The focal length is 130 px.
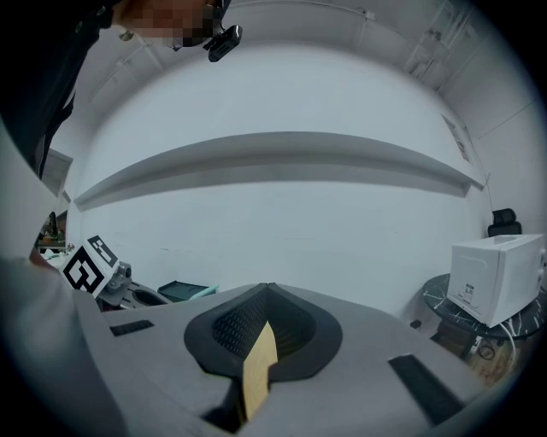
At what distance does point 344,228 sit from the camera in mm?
561

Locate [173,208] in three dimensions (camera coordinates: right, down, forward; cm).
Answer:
(-55.3, -5.3, 61.5)

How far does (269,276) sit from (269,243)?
0.15 meters

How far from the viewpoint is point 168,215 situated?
2.012ft

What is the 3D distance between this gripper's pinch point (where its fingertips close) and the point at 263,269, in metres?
0.49

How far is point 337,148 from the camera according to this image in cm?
55.2

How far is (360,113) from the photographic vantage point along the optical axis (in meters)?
0.46

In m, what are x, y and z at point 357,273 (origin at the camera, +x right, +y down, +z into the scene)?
(0.404, 0.266, 0.528)

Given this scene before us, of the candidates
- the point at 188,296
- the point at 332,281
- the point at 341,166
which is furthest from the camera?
the point at 341,166

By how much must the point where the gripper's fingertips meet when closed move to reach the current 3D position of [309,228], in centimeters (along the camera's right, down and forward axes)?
(17.1, -0.7, 46.3)

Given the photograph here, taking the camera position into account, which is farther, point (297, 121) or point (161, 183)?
point (161, 183)

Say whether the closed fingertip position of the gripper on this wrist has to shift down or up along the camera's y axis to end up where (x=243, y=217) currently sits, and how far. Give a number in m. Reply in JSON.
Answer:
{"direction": "up", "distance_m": 0.058}

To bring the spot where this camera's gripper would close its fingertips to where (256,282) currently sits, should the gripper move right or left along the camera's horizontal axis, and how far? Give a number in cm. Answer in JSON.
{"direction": "left", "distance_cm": 6.8}

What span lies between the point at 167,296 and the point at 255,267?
16.47 inches

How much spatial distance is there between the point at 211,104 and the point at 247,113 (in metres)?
0.25

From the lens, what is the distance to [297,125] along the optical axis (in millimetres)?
459

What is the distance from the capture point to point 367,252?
53.8cm

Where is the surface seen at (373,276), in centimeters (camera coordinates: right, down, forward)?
(50.3, 29.5, 51.9)

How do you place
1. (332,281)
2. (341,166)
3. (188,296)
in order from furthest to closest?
(341,166) → (332,281) → (188,296)

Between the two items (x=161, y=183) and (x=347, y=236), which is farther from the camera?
(x=161, y=183)

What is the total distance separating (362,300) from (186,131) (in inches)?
47.91

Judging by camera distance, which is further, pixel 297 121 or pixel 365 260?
pixel 365 260

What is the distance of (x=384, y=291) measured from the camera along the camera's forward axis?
19.78 inches

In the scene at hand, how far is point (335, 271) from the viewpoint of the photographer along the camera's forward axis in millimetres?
537

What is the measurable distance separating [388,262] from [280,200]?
65.0 cm

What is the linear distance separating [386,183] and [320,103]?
0.55m

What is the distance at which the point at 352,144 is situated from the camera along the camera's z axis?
1.652ft
